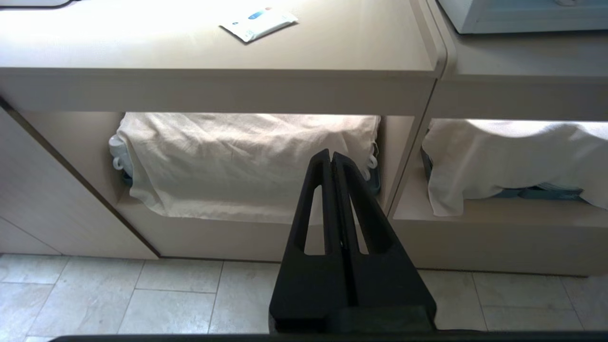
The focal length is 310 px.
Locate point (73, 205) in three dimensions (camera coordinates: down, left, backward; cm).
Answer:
(9.5, 68.0, -90.5)

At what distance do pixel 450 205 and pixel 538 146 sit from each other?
26.2 centimetres

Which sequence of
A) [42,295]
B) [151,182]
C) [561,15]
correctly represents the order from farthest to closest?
[42,295], [151,182], [561,15]

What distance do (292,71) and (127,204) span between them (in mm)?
730

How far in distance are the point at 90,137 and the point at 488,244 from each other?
1.222 m

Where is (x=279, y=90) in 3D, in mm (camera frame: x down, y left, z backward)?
(-147, 43, -542)

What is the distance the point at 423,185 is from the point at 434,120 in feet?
0.706

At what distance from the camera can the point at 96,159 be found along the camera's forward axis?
84.7 cm

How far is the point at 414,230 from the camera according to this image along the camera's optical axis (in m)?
0.939

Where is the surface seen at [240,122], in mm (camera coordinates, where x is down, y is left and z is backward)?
(-146, 179, -873)

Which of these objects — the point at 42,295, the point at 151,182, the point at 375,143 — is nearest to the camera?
the point at 375,143

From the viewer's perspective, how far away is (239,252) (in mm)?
1163

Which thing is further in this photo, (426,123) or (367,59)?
(426,123)

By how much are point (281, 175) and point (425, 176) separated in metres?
0.462

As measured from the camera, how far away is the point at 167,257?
4.134 ft

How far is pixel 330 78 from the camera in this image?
1.694 feet

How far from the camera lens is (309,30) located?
0.582 meters

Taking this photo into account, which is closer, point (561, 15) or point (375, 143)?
point (561, 15)

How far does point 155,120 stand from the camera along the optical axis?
87.9cm

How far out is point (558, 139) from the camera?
2.479 feet

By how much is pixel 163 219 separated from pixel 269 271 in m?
0.462

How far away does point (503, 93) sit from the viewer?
51.7cm

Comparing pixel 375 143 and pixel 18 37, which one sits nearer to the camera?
pixel 18 37
